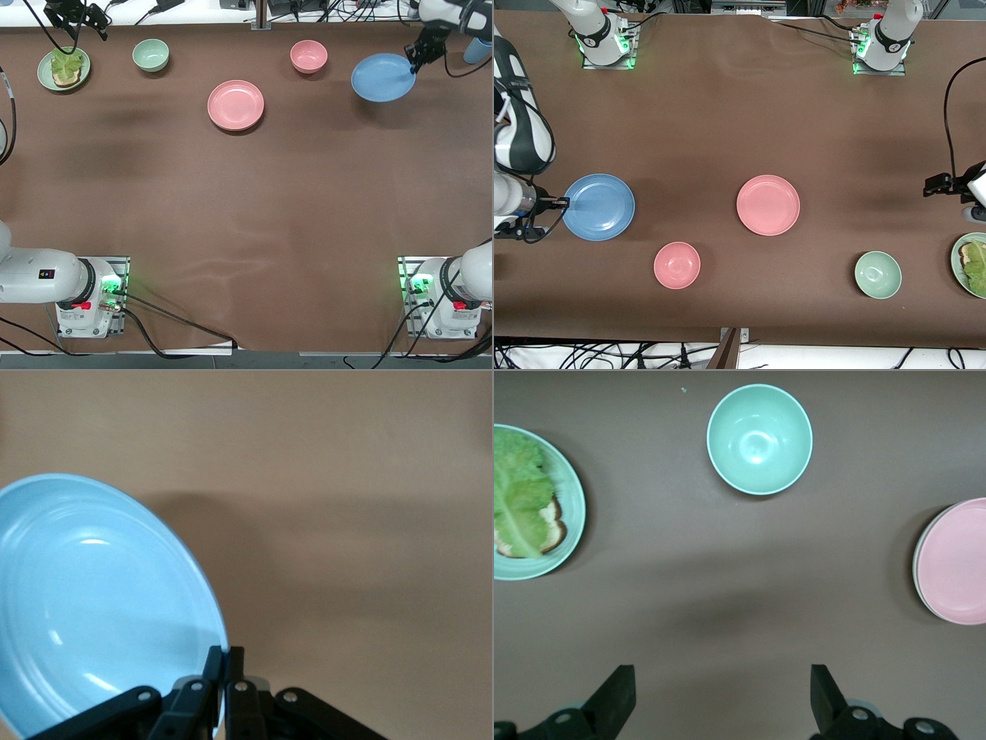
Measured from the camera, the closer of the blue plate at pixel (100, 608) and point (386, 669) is the blue plate at pixel (100, 608).
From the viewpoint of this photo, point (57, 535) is 7.1 inches away.
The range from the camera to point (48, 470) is 10.5 inches.
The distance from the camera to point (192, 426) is 10.0 inches.
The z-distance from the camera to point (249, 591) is 11.5 inches.
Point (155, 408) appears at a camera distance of 9.9 inches.
